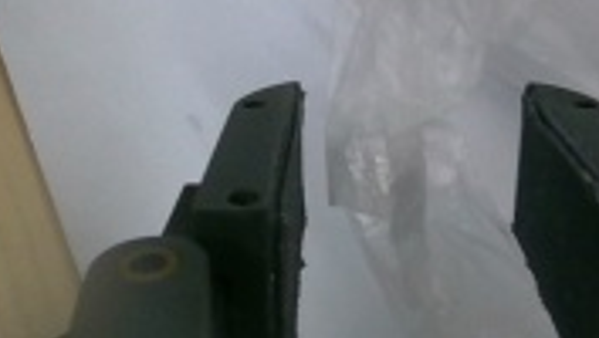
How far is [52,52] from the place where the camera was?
0.202 m

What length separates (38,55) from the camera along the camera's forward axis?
0.203 meters

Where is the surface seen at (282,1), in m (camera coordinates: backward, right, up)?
(-0.198, -0.004, 0.046)

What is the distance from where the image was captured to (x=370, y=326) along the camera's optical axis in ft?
0.466

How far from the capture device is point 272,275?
7.4 cm

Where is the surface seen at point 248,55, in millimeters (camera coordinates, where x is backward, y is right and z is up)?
(-190, -13, 30)

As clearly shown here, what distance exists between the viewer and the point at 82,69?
0.644ft

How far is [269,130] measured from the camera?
0.089 m

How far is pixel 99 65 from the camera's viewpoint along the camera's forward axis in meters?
0.196

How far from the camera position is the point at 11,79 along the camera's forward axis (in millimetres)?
202

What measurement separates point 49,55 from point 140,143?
0.148 ft

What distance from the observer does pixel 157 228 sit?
0.163 m

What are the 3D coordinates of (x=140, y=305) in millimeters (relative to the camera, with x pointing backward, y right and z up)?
(-62, -13, -11)
